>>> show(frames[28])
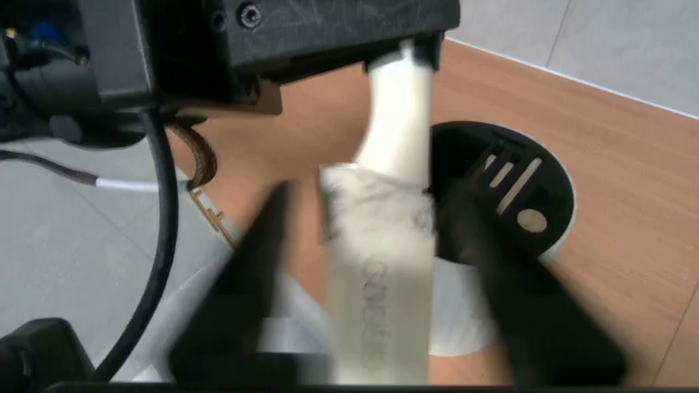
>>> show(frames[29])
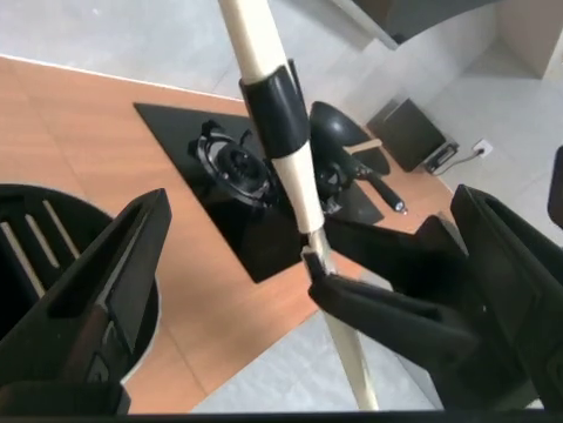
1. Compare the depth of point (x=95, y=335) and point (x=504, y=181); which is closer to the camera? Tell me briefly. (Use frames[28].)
point (x=504, y=181)
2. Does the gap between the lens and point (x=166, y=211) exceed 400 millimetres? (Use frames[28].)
nope
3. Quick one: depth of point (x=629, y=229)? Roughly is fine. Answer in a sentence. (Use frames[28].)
The depth is 464 millimetres.
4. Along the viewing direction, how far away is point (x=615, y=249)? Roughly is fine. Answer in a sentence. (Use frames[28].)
The depth is 448 millimetres.
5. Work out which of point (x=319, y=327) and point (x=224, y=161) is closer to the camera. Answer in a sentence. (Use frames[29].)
Point (x=224, y=161) is in front.
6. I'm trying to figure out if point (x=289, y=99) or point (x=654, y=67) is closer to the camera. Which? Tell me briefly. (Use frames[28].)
Point (x=654, y=67), by the look of it.
